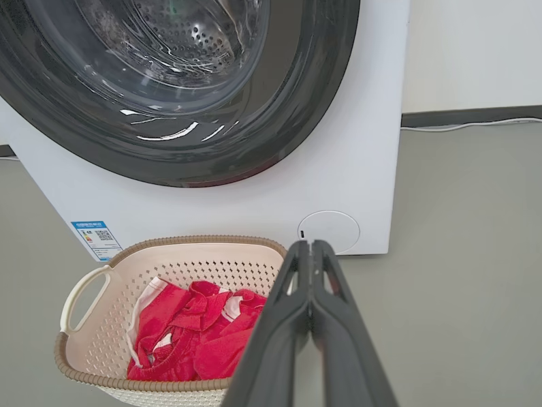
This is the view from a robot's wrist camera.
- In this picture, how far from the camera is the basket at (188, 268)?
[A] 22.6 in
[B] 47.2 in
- A
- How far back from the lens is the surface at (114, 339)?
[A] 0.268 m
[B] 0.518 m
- B
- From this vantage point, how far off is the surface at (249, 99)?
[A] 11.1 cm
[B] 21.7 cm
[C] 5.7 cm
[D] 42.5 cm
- D
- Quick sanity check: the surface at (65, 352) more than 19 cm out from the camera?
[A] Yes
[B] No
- A
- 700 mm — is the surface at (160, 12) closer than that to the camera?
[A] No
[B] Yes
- B
